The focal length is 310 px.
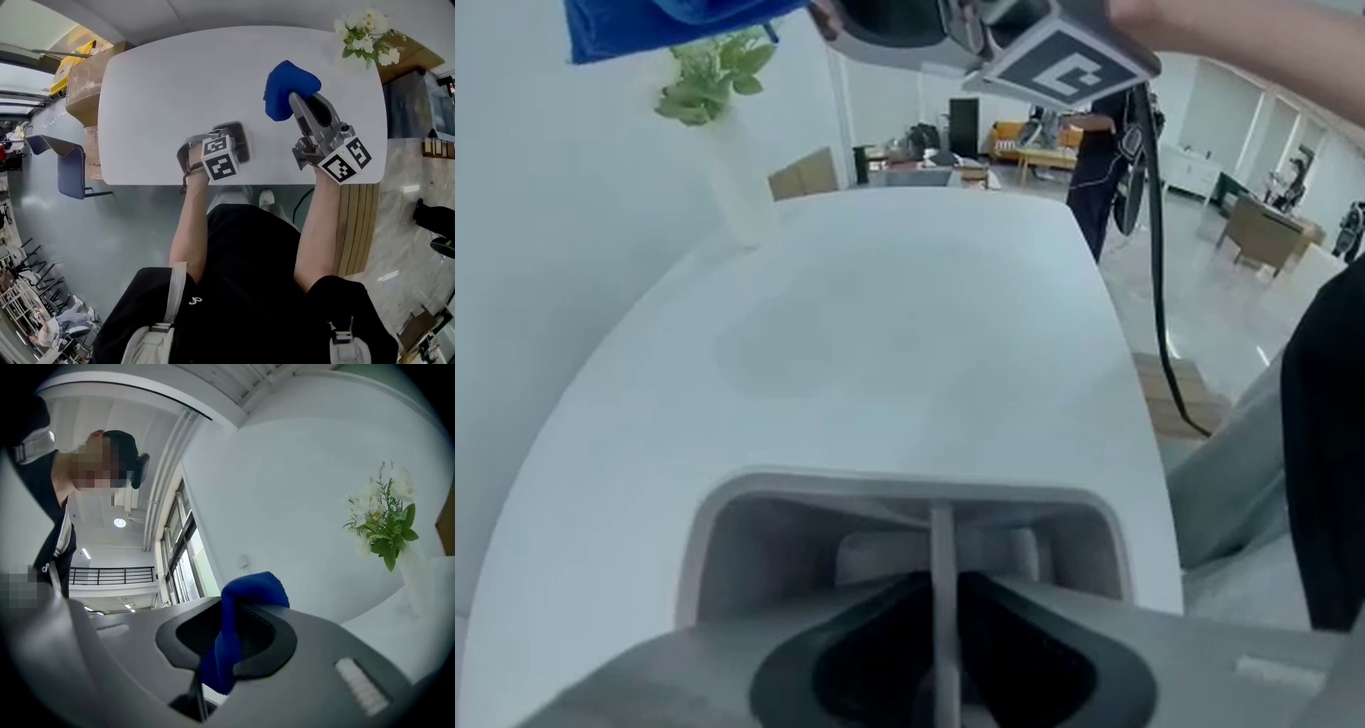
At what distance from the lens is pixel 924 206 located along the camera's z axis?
47.5 centimetres

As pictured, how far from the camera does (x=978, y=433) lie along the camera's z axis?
18.0 cm

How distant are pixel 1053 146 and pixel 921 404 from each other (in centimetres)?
424.8

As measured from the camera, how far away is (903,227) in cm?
41.9

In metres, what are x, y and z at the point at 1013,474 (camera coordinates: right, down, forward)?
(0.057, 0.060, 0.159)

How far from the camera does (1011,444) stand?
0.565 feet

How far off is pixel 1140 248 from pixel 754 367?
3.232 m

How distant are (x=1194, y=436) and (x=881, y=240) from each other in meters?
1.404

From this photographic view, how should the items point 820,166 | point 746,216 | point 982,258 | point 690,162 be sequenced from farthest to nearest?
1. point 820,166
2. point 690,162
3. point 746,216
4. point 982,258

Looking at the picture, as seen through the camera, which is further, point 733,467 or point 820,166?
point 820,166

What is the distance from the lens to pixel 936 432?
0.184 m

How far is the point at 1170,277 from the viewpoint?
1.925 metres

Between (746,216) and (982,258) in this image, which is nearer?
(982,258)

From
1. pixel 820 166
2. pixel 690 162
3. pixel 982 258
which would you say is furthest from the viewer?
pixel 820 166

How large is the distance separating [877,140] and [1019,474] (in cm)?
373.3

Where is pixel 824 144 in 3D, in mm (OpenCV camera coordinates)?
(-375, -960, 1248)

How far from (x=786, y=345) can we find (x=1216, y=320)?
2526mm

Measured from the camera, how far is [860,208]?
0.499m

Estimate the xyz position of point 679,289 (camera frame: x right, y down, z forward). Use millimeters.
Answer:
(-314, -110, 387)

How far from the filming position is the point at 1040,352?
8.81 inches

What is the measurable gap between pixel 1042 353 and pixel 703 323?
1.095 feet

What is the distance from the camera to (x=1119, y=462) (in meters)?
0.153

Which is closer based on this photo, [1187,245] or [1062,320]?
[1062,320]
